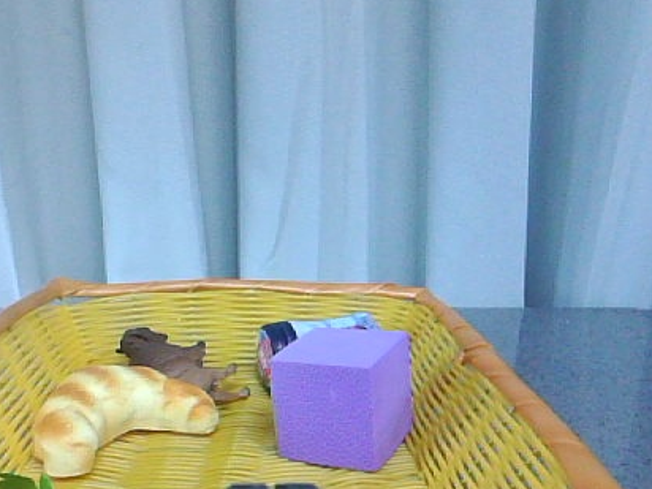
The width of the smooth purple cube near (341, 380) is 8.1 cm.
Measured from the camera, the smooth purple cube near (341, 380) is 40.3 cm away.
